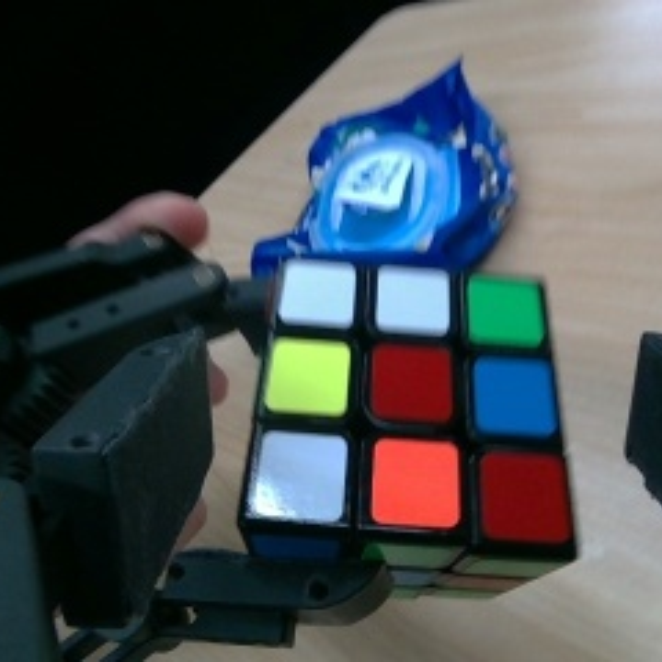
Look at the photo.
(1) width of the cube seen at (409, 415)?
(A) 33 mm
(B) 92 mm
(C) 55 mm
(D) 153 mm
Solution: (C)
(2) Work out how far the cube seen at (409, 415) is from the camera's viewpoint.
(A) 152 mm
(B) 106 mm
Solution: (B)
